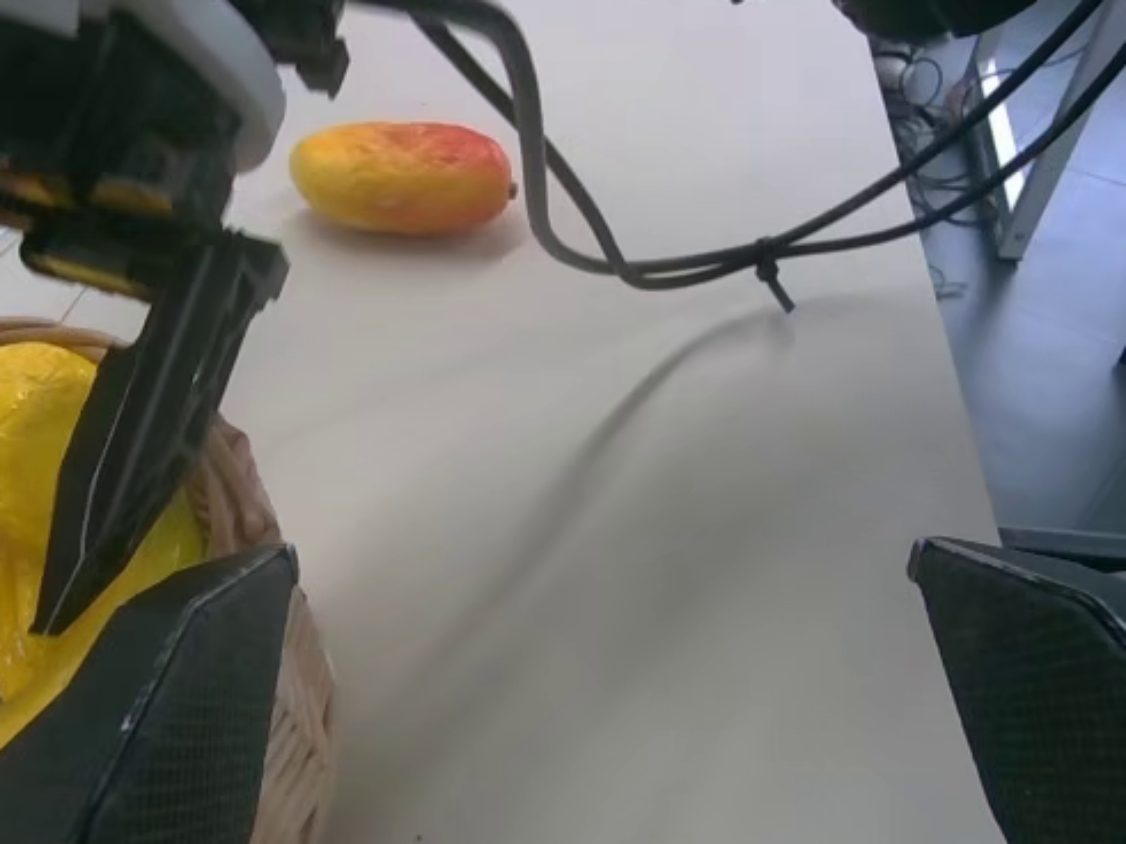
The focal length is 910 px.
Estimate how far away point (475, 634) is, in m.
0.299
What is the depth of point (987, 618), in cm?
8.7
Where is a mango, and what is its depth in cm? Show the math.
Pixel: (393, 180)
Opposite edges: (402, 124), (402, 235)
Apparent size = 235 - 124 = 111 px
Real size: about 4.9 cm
Depth = focal length * real size / apparent size = 910 * 4.9 / 111 = 40.2 cm
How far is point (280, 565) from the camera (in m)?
0.097
